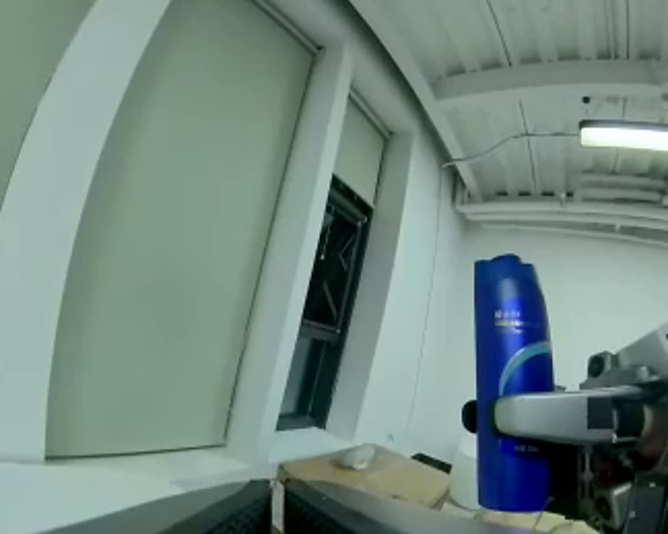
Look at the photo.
Question: How far does point x=118, y=355 lie from the point of view of this shot in millimetres? No need to be exact.
Answer: 883

Question: What distance separates point x=219, y=353 from point x=118, y=355 in millimetres? No need to be exact.
Answer: 442

Question: How far away does point x=203, y=335 sit from the point where this was shot in millimetres? No need to be exact.
Answer: 1171

Question: Give me the range from the camera to point x=219, y=353. In millimetres, please. No need to be exact.
Answer: 1238

Question: Now find how far point x=112, y=205 is from point x=155, y=135. In millimetres, please. No need to be exact.
Answer: 313

Question: How far back from the lens is point x=524, y=168 in millimetres? No need to be exact.
Answer: 2847

Question: Point x=524, y=168 from point x=514, y=289, distance in millimetres? No need to be exact.
Answer: 3275

Question: point x=112, y=205 vs point x=514, y=289, which is further away
Answer: point x=112, y=205

